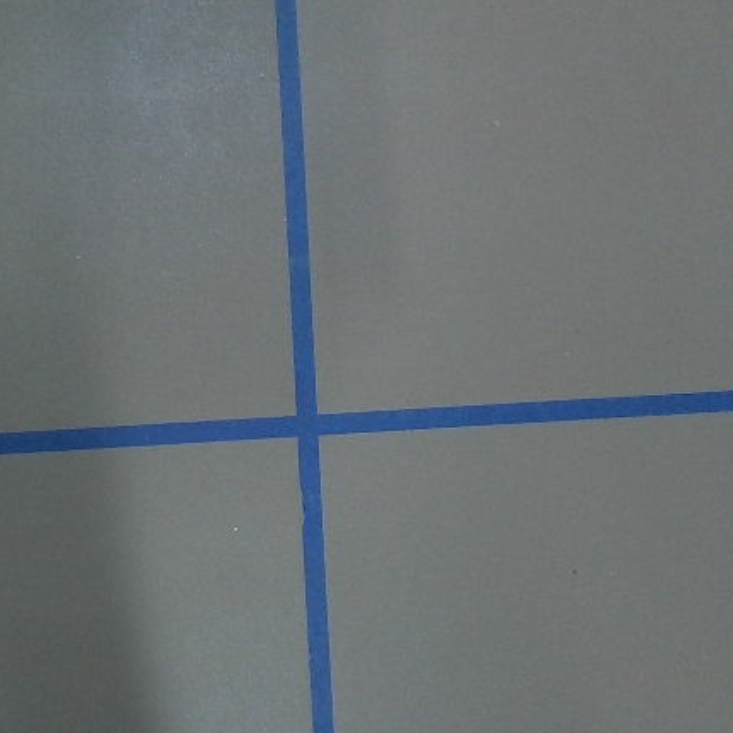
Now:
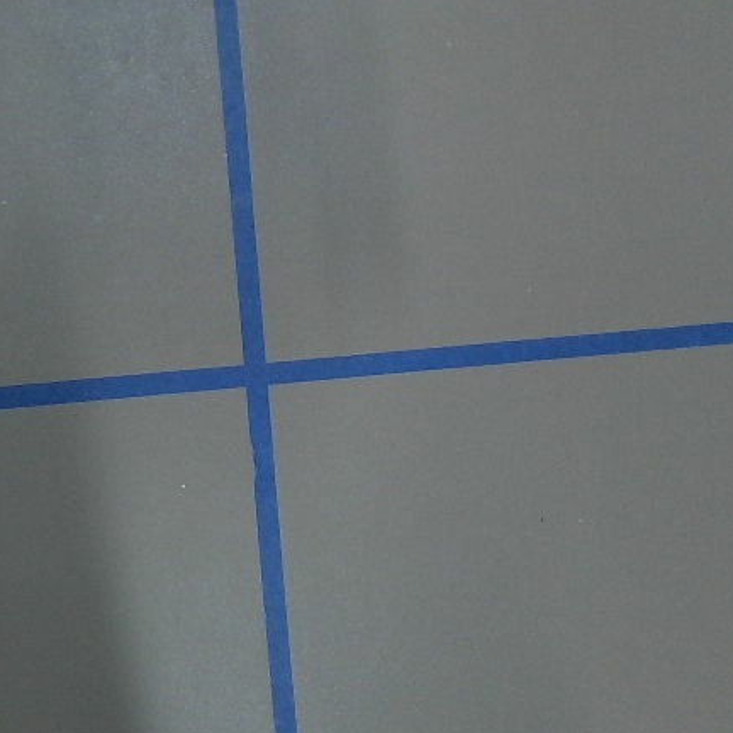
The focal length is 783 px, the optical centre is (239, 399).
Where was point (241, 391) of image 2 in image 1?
[293, 440]
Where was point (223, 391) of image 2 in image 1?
[275, 440]
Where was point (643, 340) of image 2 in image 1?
[674, 404]
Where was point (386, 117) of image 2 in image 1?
[436, 189]
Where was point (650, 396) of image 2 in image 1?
[679, 457]
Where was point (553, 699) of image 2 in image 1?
out of view
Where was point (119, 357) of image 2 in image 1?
[179, 405]
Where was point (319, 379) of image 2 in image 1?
[367, 431]
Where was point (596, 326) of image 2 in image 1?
[629, 389]
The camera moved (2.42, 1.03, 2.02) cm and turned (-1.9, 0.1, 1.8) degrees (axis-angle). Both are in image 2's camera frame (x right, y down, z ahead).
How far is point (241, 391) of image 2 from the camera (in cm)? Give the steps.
Match in image 1: (293, 440)
Lens distortion: small
With the camera's turn undone = (293, 440) rotated by (1.9, -0.1, -1.8) degrees = (292, 412)
Shift in x = 292 − 241 = 51 px
Pixels from centre = 292 − 239 = 53 px
Depth = (focal length × move right − pixels from centre × move ahead) ÷ shift = (783 × 2.42 − 53 × 2.02) ÷ 51 = (1894.86 − 107.06) ÷ 51 = 1787.8 ÷ 51 = 35.1 cm
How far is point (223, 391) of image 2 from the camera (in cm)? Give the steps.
Match in image 1: (275, 440)
Lens distortion: small
With the camera's turn undone = (275, 440) rotated by (1.9, -0.1, -1.8) degrees = (274, 413)
Shift in x = 274 − 223 = 51 px
Pixels from centre = 274 − 239 = 35 px
Depth = (focal length × move right − pixels from centre × move ahead) ÷ shift = (783 × 2.42 − 35 × 2.02) ÷ 51 = (1894.86 − 70.7) ÷ 51 = 1824.16 ÷ 51 = 35.8 cm
